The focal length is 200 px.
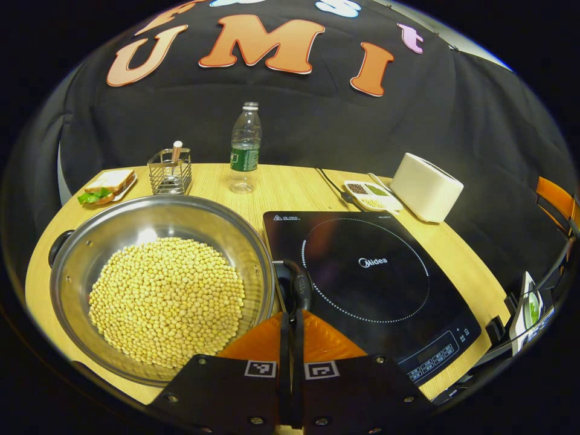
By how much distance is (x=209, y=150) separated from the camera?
2.042 feet

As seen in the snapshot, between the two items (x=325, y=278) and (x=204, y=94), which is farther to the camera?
(x=204, y=94)

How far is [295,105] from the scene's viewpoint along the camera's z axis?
567mm

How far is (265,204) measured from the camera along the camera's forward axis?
1.389 feet

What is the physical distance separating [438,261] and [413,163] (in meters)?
0.340

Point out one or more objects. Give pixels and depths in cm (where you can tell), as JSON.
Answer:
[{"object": "steel pot", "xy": [84, 266]}, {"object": "wire holder", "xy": [169, 172]}, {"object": "cable", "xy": [329, 181]}, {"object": "water bottle", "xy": [244, 148]}, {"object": "white toaster", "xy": [426, 187], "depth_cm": 43.9}, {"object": "sandwich plate", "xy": [106, 184]}]

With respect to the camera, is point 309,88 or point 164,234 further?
point 309,88

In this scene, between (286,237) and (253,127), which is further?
(253,127)

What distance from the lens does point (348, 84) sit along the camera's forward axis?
52.3 cm

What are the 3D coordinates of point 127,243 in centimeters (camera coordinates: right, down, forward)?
(-24.9, 4.3, 21.6)

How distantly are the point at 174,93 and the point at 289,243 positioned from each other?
679mm

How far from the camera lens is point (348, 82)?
0.517 meters

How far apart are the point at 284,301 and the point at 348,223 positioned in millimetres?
189

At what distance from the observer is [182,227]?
0.865 feet

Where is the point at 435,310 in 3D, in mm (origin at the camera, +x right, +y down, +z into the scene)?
(195, 140, 174)

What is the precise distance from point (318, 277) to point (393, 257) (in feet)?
0.433

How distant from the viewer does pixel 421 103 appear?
1.867ft

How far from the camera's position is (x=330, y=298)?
18.6cm
